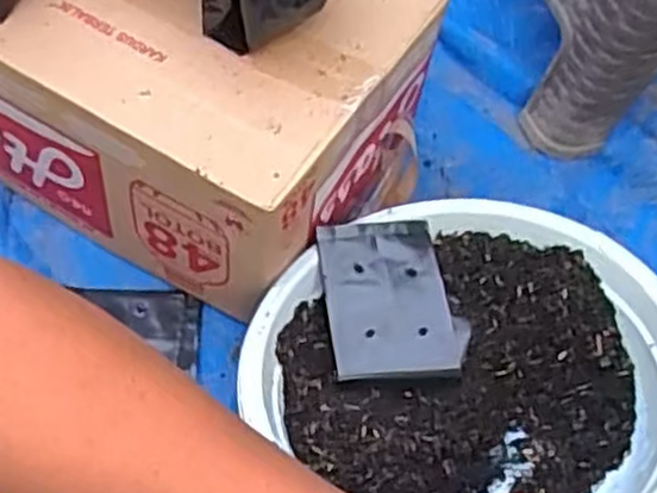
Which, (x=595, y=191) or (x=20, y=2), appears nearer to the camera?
(x=20, y=2)

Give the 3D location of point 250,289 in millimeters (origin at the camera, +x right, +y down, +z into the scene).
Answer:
(-62, 35, 677)

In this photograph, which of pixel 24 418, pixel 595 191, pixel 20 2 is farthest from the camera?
pixel 595 191

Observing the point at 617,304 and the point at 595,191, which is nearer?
the point at 617,304

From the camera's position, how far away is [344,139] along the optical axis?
60.6 centimetres

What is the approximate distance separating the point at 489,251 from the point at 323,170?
0.165m

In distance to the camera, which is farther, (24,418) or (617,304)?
(617,304)

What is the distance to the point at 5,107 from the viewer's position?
63.7 cm

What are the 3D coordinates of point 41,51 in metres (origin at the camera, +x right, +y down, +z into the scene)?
(-0.205, -0.139, 0.611)

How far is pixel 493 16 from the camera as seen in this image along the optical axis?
2.916 feet

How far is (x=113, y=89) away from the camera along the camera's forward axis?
59.4 centimetres

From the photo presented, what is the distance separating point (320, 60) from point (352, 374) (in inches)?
9.10

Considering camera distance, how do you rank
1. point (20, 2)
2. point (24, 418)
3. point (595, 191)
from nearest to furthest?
point (24, 418)
point (20, 2)
point (595, 191)

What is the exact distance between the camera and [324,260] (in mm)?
653

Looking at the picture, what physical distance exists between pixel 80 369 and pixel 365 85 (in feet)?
1.317

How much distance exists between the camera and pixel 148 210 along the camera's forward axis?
63.7 cm

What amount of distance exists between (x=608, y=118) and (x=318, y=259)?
0.984 feet

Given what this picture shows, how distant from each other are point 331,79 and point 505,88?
28.3 centimetres

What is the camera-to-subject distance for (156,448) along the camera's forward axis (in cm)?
26.2

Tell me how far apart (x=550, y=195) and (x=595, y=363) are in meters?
0.195

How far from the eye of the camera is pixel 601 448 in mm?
631

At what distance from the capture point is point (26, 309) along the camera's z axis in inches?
9.79

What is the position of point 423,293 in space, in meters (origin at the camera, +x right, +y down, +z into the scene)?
(0.073, 0.036, 0.658)
